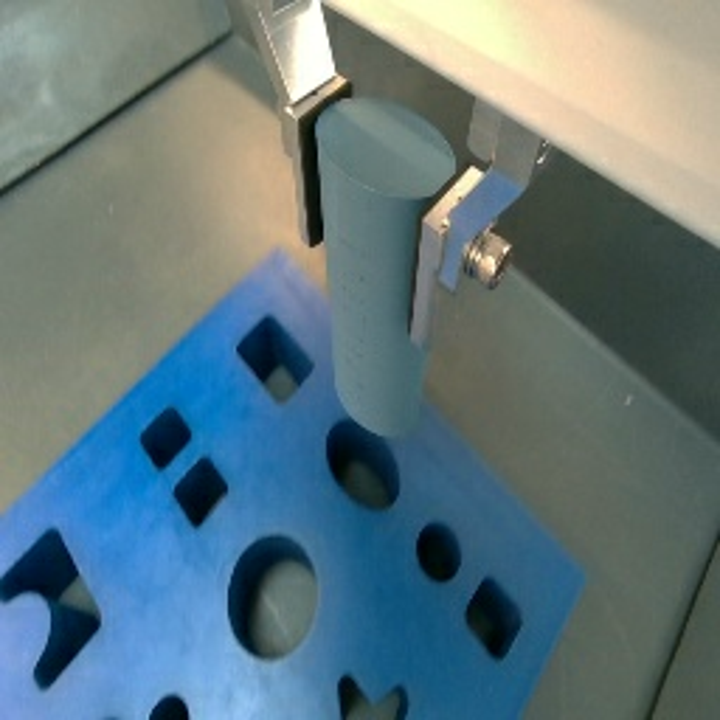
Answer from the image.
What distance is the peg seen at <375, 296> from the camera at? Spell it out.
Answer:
Thirteen centimetres.
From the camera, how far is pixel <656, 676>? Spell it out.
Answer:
Twenty-four centimetres.
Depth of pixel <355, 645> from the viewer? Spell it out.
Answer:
Twenty centimetres.
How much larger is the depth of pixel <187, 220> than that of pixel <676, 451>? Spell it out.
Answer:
Seven centimetres.
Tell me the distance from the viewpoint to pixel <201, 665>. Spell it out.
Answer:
Nineteen centimetres.
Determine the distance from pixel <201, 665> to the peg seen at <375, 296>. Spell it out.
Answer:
Fifteen centimetres.
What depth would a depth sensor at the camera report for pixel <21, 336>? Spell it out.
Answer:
Thirty-two centimetres.
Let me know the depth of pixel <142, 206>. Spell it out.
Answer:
Thirty-seven centimetres.
